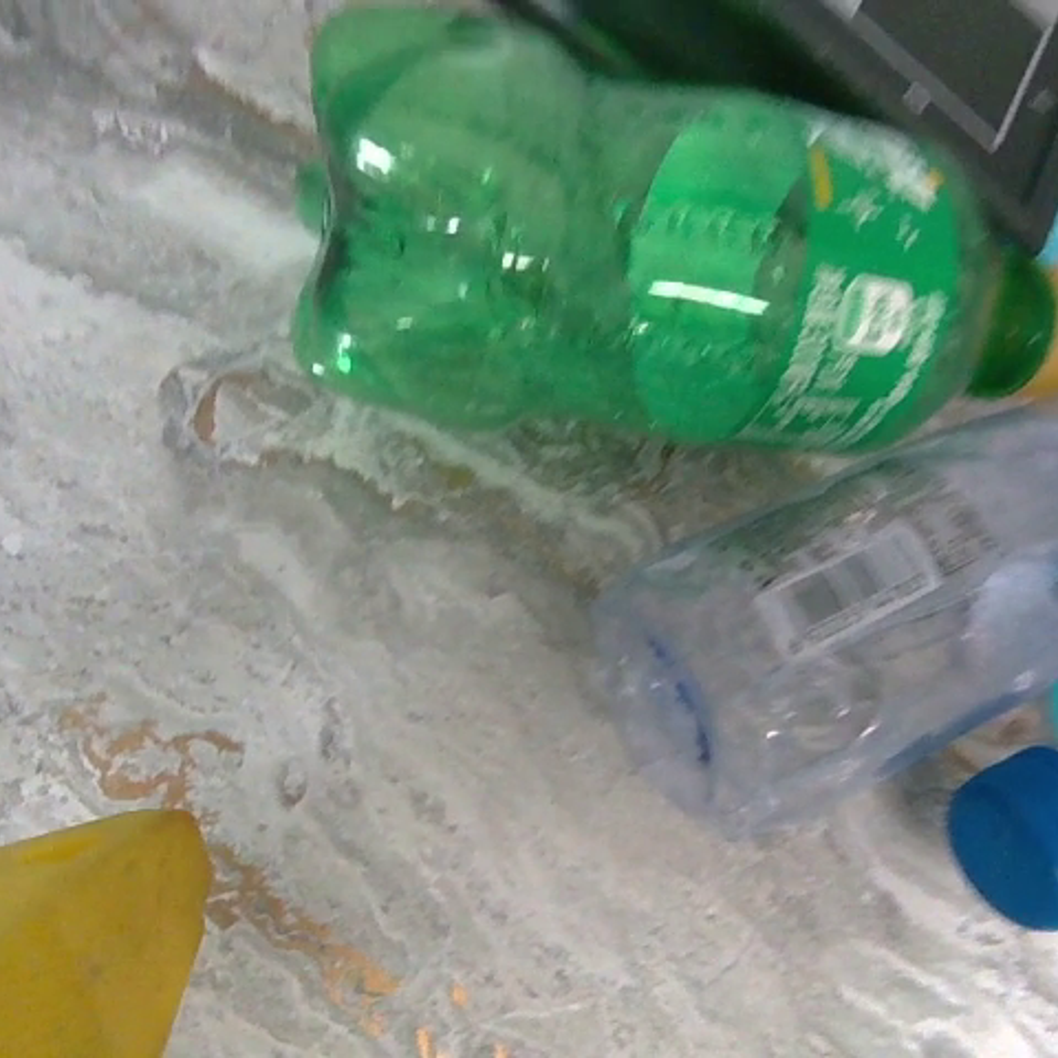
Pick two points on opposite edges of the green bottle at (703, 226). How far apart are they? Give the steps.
Real size ≈ 5.5 cm
Edge pixels: (688, 442), (713, 90)
Apparent size = √((713 - 688)² + (442 - 90)²) = 353 px
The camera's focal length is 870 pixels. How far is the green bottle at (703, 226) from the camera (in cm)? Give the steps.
Depth = focal length × real size / apparent size = 870 × 5.5 / 353 = 13.6 cm
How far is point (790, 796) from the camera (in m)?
0.134
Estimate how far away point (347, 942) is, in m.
0.146
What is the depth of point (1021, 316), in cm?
17.4
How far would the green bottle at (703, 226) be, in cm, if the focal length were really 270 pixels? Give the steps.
Depth = focal length × real size / apparent size = 270 × 5.5 / 353 = 4.2 cm
